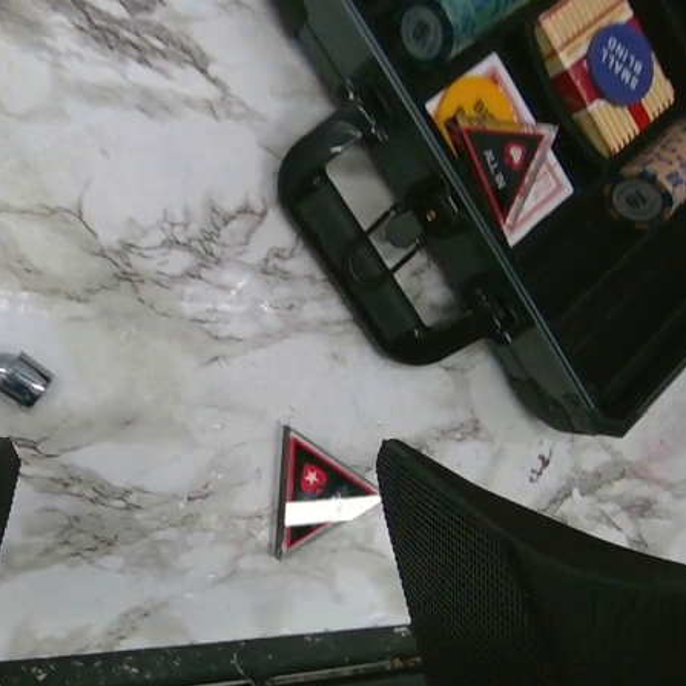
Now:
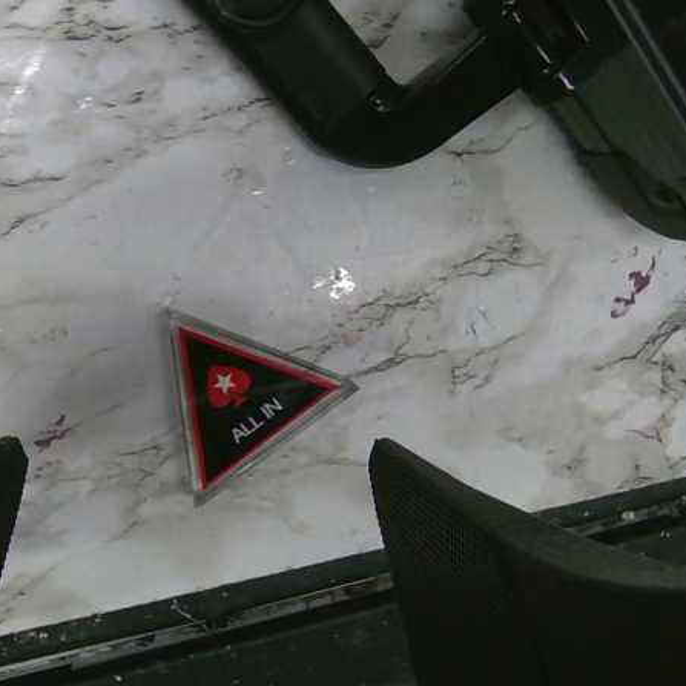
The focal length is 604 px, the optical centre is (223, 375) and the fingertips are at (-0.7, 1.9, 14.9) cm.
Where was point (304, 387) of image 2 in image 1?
[355, 490]
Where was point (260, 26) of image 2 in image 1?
[365, 285]
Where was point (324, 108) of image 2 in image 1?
[388, 330]
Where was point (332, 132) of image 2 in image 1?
[390, 342]
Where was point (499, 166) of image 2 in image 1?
[468, 379]
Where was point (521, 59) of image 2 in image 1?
[487, 323]
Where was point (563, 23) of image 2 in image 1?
[505, 310]
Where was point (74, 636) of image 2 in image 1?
[156, 675]
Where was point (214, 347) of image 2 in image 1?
[309, 453]
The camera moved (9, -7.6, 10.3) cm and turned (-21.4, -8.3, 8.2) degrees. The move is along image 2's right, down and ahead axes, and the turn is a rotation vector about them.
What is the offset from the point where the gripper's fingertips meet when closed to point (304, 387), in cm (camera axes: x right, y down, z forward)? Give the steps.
Match in image 1: (355, 490)
Lens distortion: small
Without the rotation = (355, 490) rotated by (21.4, 8.3, -8.2) degrees = (451, 234)
Disparity in y = 234 - 387 = -153 px
Pixels from centre = 234 - 375 = -141 px
Depth = (focal length * move down - pixels from centre * move ahead) / disparity = (604 * (-7.6) - (-141) * 10.3) / (-153) = (-4590.4 - (-1452.3)) / (-153) = -3138.1 / (-153) = 20.5 cm
Right of the camera = (x - centre x) * depth / focal length = (304 - 223) * 20.5 / 604 = 2.7 cm
Down from the camera = (y - centre y) * depth / focal length = (387 - 375) * 20.5 / 604 = 0.4 cm
Offset = (right, down, depth) - fingertips = (2.7, 0.4, 20.5) - (-0.7, 1.9, 14.9) = (3.4, -1.5, 5.6) cm
Between the fingers? no
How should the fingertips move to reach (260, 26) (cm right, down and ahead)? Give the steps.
Match in image 1: (365, 285)
Lens distortion: small
Without the rotation = (365, 285) rotated by (21.4, 8.3, -8.2) degrees = (456, -16)
Disparity in x = 456 - 260 = 196 px
Pixels from centre = 456 - 223 = 233 px
Depth = (focal length * move right - pixels from centre * move ahead) / disparity = (604 * 9 - 233 * 10.3) / 196 = (5436 - 2399.9) / 196 = 3036.1 / 196 = 15.5 cm
Right of the camera: about 1.0 cm
Down from the camera: about -9.1 cm
Offset = (right, down, depth) - fingertips = (1.0, -9.1, 15.5) - (-0.7, 1.9, 14.9) = (1.7, -11.0, 0.6) cm
Between the fingers? no
